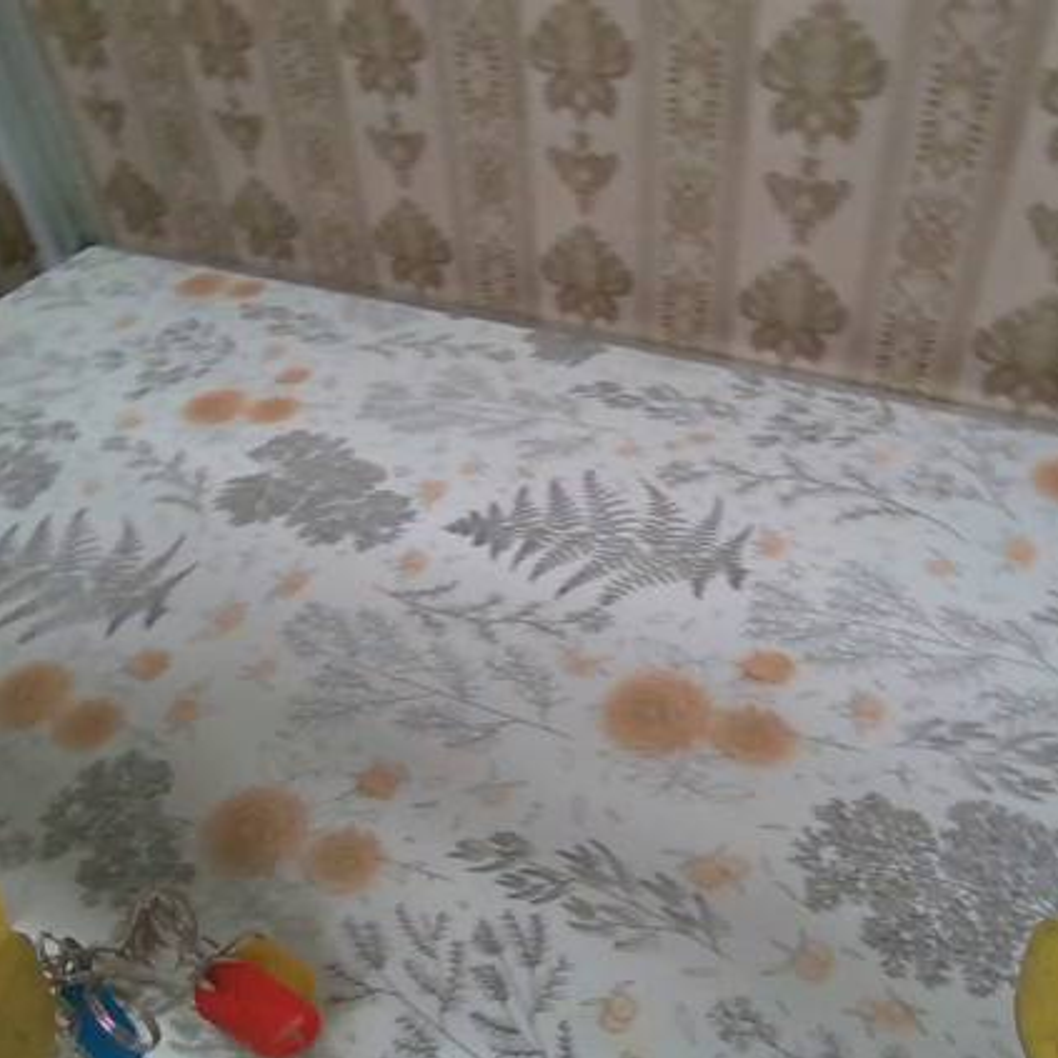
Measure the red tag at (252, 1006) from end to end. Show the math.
Physical span ≈ 4.2 cm
Opposite edges: (205, 972), (308, 1047)
Span in pixels = √((308 − 205)² + (1047 − 972)²) = 127 px
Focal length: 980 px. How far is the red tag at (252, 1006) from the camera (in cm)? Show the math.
Distance from the camera = focal length × physical span / span in pixels = 980 × 4.2 / 127 = 32.4 cm
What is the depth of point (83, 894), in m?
0.379
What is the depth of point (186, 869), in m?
0.383
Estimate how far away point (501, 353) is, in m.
0.641
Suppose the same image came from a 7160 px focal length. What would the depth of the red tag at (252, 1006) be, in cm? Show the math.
Distance from the camera = focal length × physical span / span in pixels = 7160 × 4.2 / 127 = 236.8 cm
